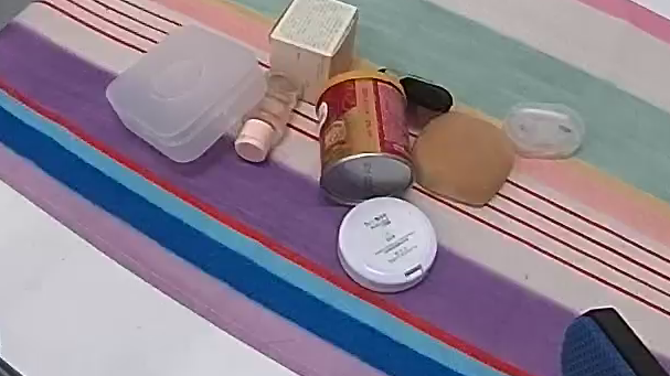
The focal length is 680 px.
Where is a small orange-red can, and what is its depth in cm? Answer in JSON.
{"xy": [367, 161], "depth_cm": 37.2}
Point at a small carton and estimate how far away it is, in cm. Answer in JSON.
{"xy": [317, 27], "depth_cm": 43.4}
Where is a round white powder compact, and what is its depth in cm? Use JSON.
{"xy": [384, 236], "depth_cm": 37.7}
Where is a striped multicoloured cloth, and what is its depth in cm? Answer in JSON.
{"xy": [642, 226], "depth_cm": 39.6}
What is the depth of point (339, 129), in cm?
38.5
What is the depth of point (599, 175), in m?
0.422
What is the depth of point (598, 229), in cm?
39.6
